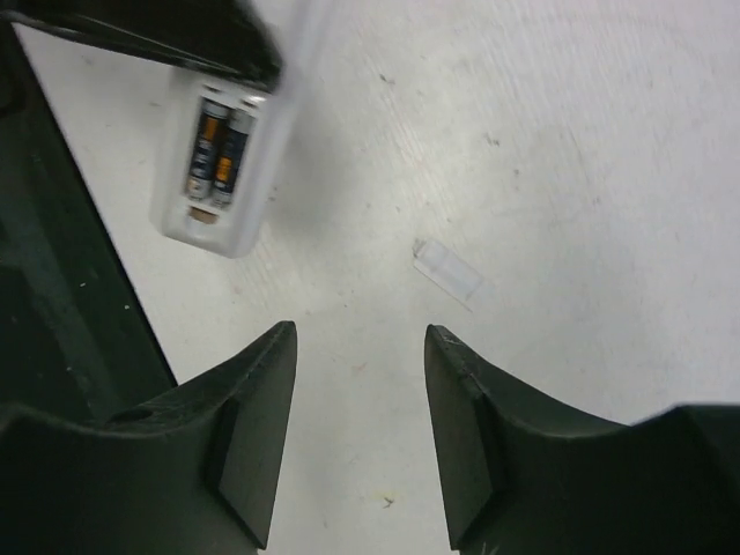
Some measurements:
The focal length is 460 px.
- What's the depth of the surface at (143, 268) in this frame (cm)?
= 31.4
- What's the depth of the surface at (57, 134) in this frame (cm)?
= 30.7
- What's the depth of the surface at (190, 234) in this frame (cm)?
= 20.3
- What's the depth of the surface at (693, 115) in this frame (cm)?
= 29.2
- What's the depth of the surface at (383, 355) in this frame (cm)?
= 31.6
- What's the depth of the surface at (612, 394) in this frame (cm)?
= 31.4
